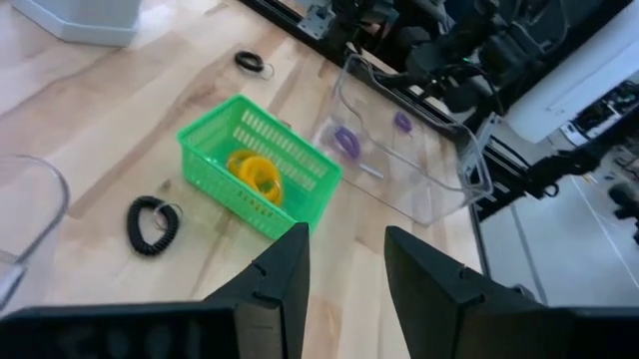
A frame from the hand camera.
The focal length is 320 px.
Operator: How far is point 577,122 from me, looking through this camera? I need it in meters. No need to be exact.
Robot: Approximately 3.77 m
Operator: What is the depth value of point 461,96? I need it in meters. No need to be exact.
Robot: Approximately 0.55 m
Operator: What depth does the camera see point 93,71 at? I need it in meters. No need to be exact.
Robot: Approximately 0.36 m
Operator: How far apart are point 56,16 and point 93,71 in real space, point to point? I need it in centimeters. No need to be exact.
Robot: Approximately 7 cm
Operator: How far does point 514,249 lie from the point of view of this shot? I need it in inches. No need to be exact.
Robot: Approximately 98 in
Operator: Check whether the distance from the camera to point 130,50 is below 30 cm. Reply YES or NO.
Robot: NO
